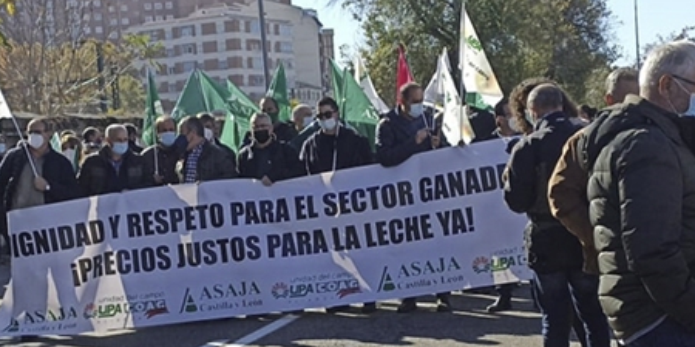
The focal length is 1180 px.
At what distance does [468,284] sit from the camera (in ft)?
36.3

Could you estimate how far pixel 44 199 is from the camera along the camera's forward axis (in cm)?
1273

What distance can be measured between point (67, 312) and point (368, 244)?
9.56ft

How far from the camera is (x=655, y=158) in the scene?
3894mm

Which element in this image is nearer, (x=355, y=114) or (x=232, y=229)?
(x=232, y=229)

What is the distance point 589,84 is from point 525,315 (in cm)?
5736

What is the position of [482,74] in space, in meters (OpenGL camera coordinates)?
(1.58, 1.15, -13.91)

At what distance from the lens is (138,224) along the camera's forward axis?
37.0 feet

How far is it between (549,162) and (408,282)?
14.4ft

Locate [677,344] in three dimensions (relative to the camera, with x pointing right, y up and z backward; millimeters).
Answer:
(1108, -576, -3977)

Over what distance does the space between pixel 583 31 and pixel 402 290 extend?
6055 centimetres

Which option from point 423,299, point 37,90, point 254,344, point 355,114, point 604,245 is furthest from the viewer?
point 37,90

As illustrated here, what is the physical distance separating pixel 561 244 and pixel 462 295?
5252 millimetres

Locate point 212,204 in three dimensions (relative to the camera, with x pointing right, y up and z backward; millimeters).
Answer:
(-1296, -296, -11327)

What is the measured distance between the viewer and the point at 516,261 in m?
11.0

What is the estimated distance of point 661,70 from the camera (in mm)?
4109

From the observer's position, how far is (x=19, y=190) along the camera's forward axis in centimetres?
1271

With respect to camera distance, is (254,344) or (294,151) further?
(294,151)

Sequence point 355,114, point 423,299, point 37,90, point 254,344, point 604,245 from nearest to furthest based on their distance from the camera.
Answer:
1. point 604,245
2. point 254,344
3. point 423,299
4. point 355,114
5. point 37,90

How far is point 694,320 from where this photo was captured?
3.91m

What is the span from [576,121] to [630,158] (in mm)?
3274

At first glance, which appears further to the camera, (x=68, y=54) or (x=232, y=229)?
(x=68, y=54)

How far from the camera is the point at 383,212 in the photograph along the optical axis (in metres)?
11.2
